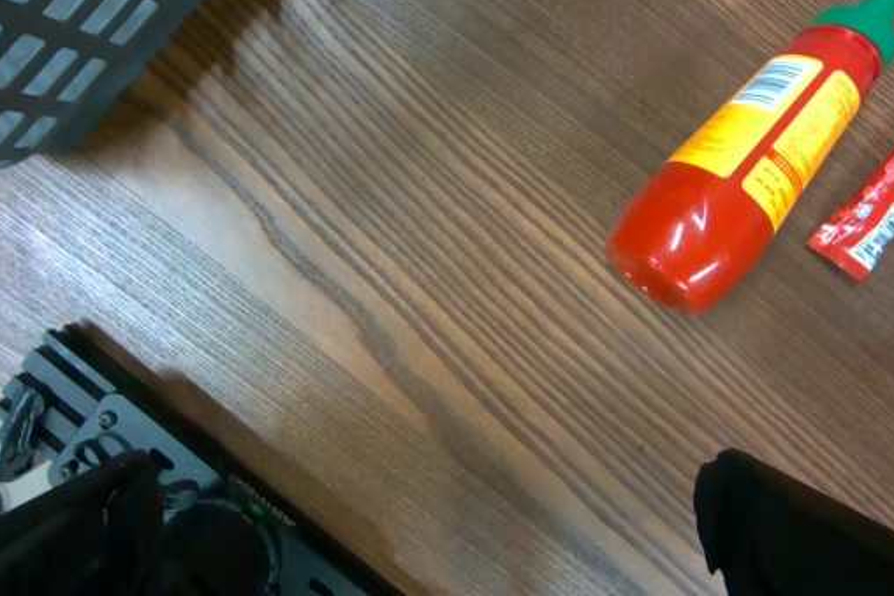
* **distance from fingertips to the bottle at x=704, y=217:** 0.204 metres
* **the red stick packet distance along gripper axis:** 0.199 metres
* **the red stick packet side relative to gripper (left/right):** right
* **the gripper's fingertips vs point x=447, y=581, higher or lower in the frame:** higher
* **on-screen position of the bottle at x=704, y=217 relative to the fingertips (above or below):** above
